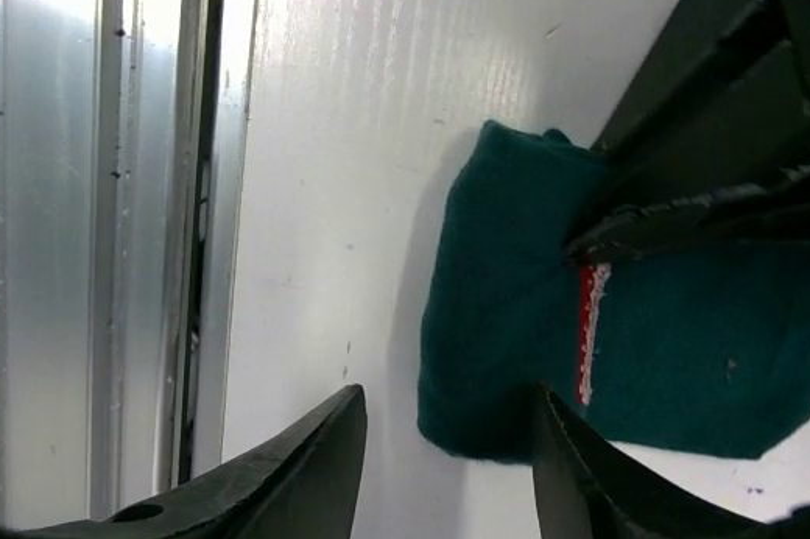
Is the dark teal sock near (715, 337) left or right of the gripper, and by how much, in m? Just about 0.081 m to the right.
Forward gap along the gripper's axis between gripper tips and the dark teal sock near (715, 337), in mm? 36 mm more.
